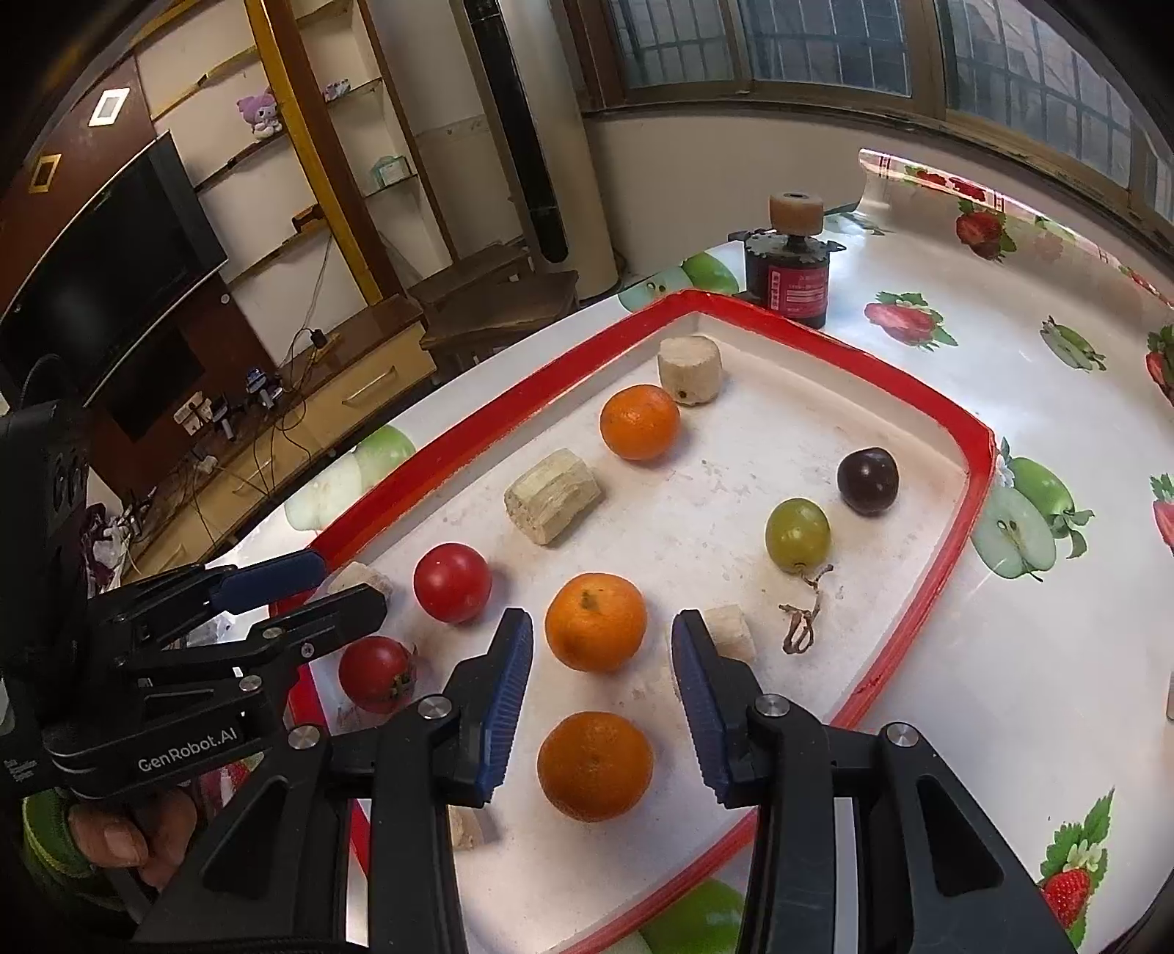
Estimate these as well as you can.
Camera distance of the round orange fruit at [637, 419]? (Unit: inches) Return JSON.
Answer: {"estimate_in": 7.6}
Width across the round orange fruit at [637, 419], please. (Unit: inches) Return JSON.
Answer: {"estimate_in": 1.4}
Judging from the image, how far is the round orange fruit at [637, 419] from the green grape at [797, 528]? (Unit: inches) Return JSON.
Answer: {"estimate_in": 3.2}
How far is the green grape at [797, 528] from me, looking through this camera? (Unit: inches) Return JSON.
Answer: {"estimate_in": 6.0}
